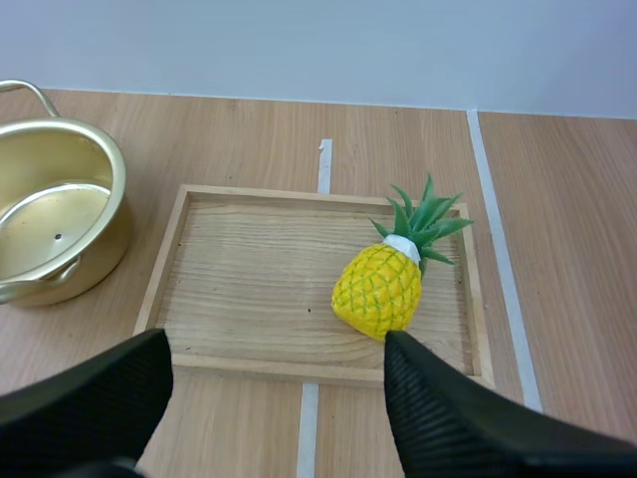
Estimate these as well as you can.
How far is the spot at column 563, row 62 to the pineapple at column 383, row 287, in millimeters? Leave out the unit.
320

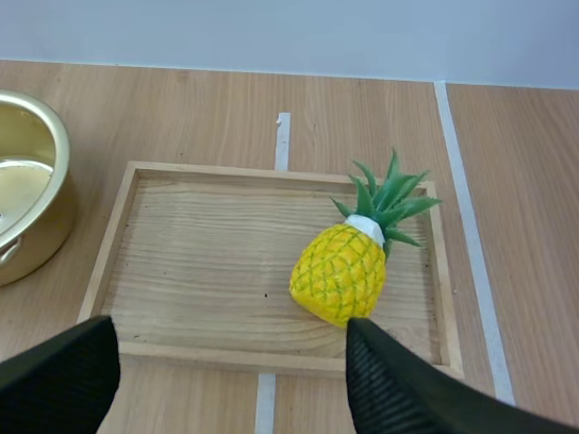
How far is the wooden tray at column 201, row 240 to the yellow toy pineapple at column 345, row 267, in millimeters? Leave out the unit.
127

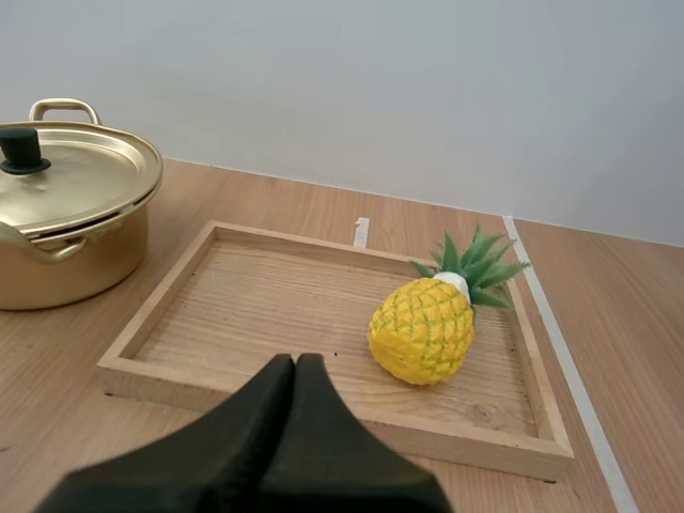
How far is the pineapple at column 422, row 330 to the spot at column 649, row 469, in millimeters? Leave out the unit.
162

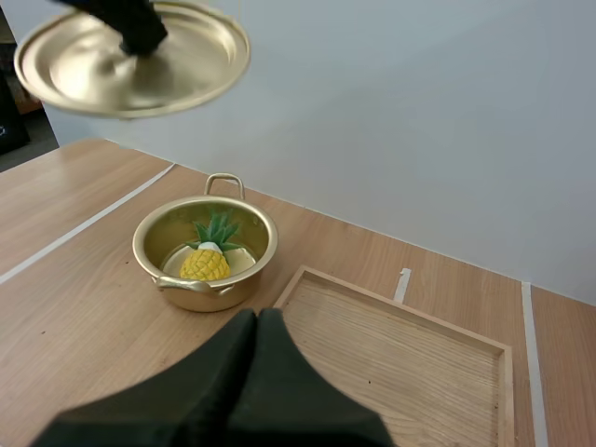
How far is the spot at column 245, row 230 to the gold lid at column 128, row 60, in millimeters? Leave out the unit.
252

